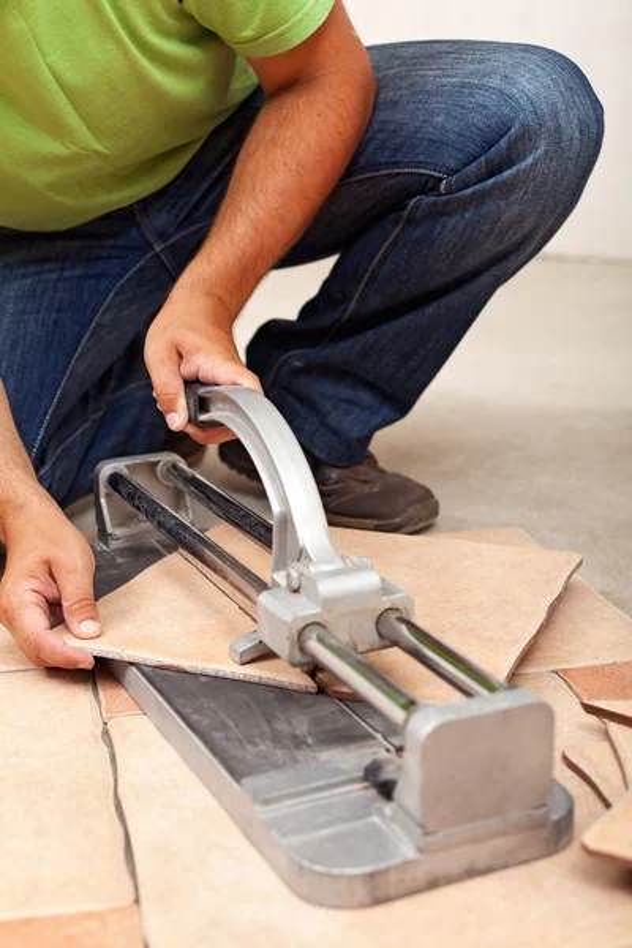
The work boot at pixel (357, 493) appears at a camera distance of 2.04 m.
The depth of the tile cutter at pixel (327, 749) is 1.43 m.
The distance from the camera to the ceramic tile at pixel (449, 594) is 1.69 m.
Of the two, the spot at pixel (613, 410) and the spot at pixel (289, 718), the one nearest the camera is the spot at pixel (289, 718).
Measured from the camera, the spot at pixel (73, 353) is 2.00 m away.
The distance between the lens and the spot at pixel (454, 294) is 1.98 m.
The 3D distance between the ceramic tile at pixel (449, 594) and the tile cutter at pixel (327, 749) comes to 0.30 m.
